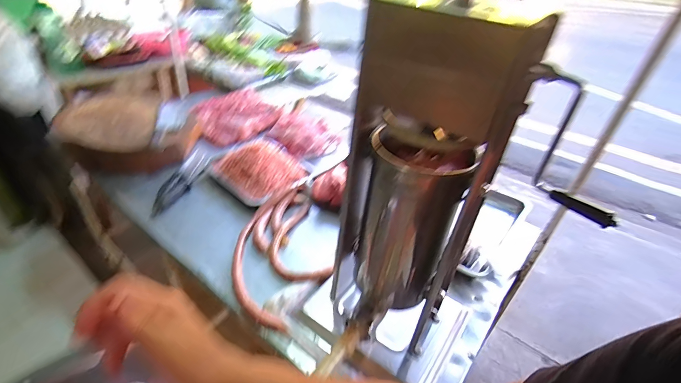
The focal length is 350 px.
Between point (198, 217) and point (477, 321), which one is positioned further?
point (198, 217)

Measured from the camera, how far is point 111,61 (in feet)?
4.630

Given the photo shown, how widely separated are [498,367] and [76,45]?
6.734ft

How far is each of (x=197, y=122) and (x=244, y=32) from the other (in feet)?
3.722

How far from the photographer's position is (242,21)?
2.137 m

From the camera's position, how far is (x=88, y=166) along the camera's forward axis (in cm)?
105.5

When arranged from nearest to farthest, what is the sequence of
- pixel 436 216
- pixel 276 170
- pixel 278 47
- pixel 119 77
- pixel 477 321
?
pixel 436 216, pixel 477 321, pixel 276 170, pixel 119 77, pixel 278 47

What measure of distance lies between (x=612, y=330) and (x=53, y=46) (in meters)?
2.526

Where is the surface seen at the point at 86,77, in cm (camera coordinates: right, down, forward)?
(-101.1, -45.4, 138.8)

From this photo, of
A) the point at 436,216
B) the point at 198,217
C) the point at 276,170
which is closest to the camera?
the point at 436,216

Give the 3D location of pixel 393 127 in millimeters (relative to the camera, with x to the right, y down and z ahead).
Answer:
(69, -84, 452)

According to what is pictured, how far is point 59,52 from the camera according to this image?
129.6cm

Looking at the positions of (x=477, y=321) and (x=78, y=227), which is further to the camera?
(x=78, y=227)

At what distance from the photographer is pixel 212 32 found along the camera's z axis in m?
2.001

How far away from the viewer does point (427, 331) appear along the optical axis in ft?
2.319

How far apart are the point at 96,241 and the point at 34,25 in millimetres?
838

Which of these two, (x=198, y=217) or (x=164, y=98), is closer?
(x=198, y=217)

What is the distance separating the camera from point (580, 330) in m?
1.512

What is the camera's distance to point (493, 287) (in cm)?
83.1

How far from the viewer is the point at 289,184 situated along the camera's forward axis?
105.9cm

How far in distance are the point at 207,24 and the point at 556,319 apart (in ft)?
7.681

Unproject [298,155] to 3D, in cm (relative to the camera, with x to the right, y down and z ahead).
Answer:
(-14.0, -11.8, 115.0)

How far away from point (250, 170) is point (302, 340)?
0.532 m
